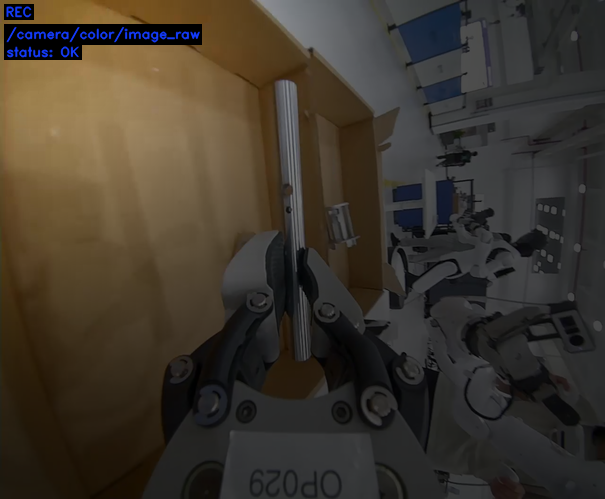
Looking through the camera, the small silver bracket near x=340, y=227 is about 32.6 cm away.
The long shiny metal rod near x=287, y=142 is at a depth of 12.1 cm.
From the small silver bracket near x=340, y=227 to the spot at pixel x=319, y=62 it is 19.2 cm.
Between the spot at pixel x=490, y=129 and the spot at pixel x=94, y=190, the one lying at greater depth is the spot at pixel x=490, y=129.
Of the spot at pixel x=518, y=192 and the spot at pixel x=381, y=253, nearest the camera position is the spot at pixel x=381, y=253.
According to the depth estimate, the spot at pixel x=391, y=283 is 48.4 cm from the camera.
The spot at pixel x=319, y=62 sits 22.2 cm from the camera.
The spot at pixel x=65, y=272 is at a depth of 11.9 cm.
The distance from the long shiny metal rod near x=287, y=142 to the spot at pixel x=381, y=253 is 34.2 cm.
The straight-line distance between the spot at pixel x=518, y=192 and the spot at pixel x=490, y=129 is 166.1 cm.
